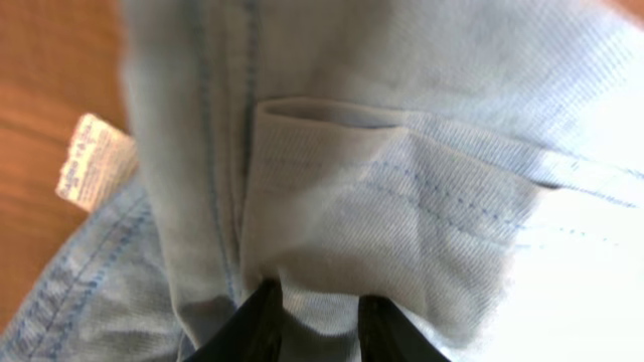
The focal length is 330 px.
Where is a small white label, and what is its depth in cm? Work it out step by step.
Location: (102, 162)
Edges: (68, 151), (124, 181)
Apparent size = √((124 − 68)² + (181 − 151)²) = 64 px
True size ≈ 1.6 cm
Depth = focal length × true size ÷ apparent size = 330 × 1.6 ÷ 64 = 8.2 cm
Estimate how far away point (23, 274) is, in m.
0.100
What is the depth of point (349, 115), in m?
0.082
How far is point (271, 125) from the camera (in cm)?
8.3
